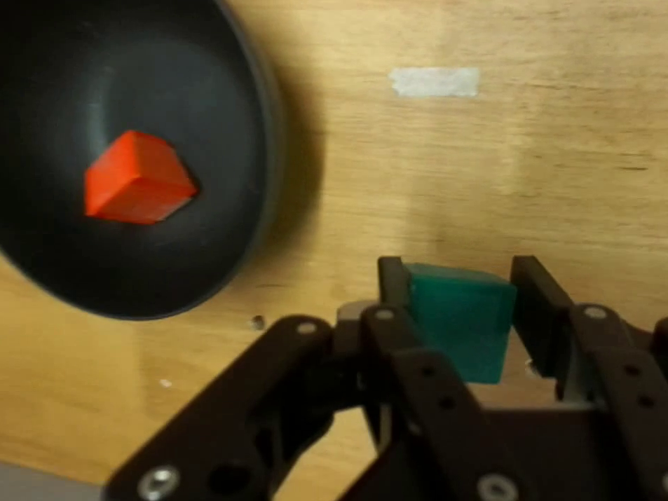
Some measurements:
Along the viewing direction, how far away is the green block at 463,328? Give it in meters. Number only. 0.155
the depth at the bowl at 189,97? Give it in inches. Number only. 10.9
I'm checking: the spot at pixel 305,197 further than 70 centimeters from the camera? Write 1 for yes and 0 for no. 0
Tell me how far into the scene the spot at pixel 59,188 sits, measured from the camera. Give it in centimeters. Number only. 29.1
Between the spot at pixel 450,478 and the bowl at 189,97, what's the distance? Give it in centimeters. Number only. 25.3
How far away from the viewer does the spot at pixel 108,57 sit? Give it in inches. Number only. 11.0
